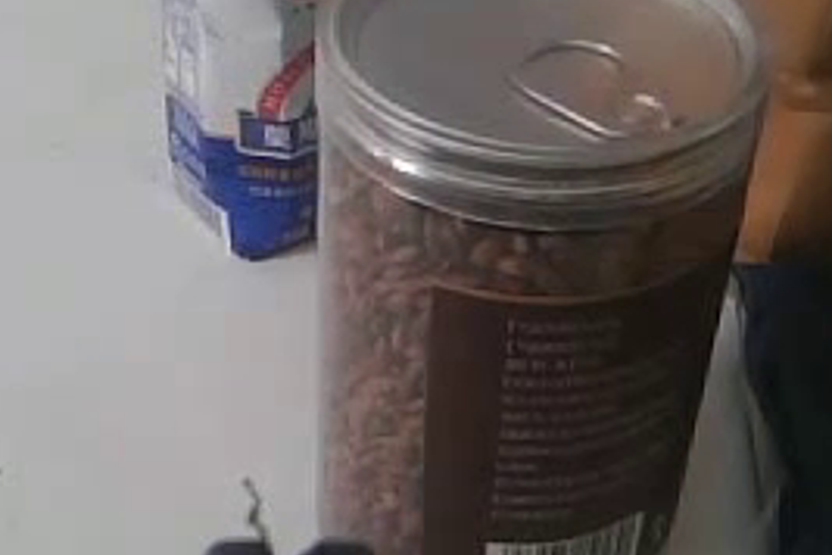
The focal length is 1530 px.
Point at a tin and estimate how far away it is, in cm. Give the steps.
Position in the image: (534, 282)
Edge pixels: (319, 286), (724, 286)
Apparent size = 724 − 319 = 405 px
Actual size ≈ 6.8 cm
Distance = focal length × actual size ÷ apparent size = 1530 × 6.8 ÷ 405 = 25.7 cm
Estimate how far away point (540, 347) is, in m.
0.25
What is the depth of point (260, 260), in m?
0.40
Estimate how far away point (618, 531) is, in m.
0.28
